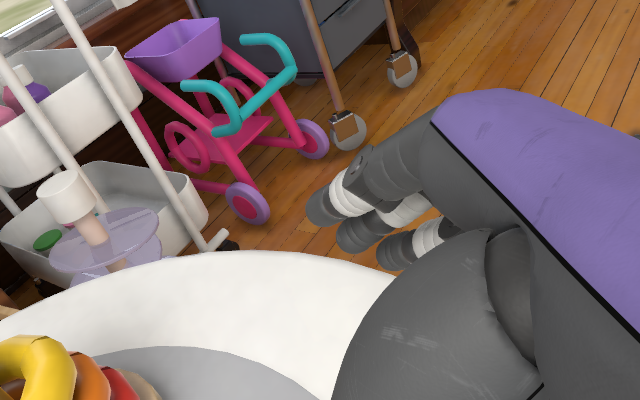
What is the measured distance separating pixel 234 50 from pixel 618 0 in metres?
1.05

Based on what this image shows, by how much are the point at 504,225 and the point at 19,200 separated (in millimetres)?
1441

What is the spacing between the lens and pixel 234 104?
106.0cm

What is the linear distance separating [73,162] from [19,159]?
0.07 meters

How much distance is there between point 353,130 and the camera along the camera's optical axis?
132.9 centimetres

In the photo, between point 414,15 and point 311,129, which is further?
point 414,15

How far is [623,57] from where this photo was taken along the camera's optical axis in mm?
1306

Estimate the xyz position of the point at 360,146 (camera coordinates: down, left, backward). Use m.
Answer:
(-0.130, -0.098, -1.362)

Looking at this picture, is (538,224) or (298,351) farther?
(298,351)

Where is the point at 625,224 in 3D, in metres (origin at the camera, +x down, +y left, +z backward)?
(0.003, -0.036, -0.066)

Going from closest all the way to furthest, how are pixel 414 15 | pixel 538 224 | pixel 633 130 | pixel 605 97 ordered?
1. pixel 538 224
2. pixel 633 130
3. pixel 605 97
4. pixel 414 15

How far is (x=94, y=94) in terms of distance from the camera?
87.8cm

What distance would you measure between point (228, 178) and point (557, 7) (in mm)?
1058

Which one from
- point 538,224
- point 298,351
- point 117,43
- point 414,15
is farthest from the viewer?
point 414,15

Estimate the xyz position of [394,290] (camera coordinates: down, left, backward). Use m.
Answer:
(0.015, -0.012, -0.091)

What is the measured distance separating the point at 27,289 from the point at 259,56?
781mm

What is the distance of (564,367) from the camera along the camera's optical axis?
0.218ft

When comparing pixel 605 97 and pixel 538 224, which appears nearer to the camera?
pixel 538 224

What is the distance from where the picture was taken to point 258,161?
57.52 inches

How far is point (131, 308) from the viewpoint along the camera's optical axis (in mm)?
403

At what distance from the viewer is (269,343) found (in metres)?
0.34

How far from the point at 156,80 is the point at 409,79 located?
68.2 cm

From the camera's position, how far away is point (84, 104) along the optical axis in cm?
86.7
